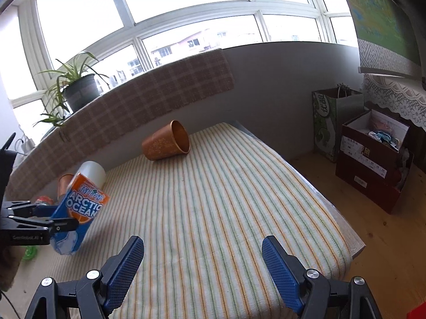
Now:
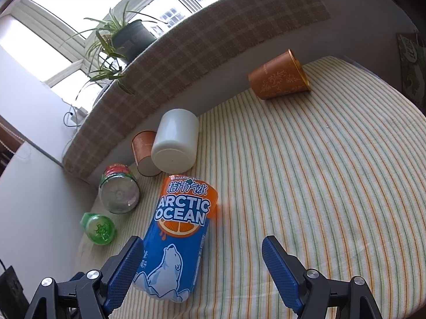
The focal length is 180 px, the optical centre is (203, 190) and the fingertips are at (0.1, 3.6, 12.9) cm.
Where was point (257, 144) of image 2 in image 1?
[134, 193]
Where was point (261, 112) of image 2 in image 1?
[147, 170]
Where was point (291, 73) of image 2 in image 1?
[168, 140]
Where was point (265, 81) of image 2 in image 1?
[151, 147]
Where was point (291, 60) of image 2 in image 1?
[171, 130]
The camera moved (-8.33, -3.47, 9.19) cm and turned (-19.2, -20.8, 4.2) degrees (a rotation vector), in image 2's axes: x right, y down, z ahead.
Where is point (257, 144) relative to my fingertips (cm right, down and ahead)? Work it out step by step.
Same point in image 1: (134, 193)
Lens distortion: too large to triangulate
Estimated depth ≈ 22.2 cm
Right of the camera ≈ 7.2 cm
Down from the camera ≈ -6.1 cm
From the fingertips = (right, down, depth) − fingertips = (7.2, -6.1, 22.2) − (0.1, 3.6, 12.9) = (7.1, -9.7, 9.3) cm
Between the fingers? no
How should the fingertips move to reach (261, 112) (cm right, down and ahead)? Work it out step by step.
Same point in image 1: (147, 170)
Lens distortion: too large to triangulate
Estimated depth ≈ 24.9 cm
Right of the camera ≈ 9.1 cm
Down from the camera ≈ -12.1 cm
From the fingertips = (right, down, depth) − fingertips = (9.1, -12.1, 24.9) − (0.1, 3.6, 12.9) = (9.0, -15.7, 12.0) cm
Between the fingers? no
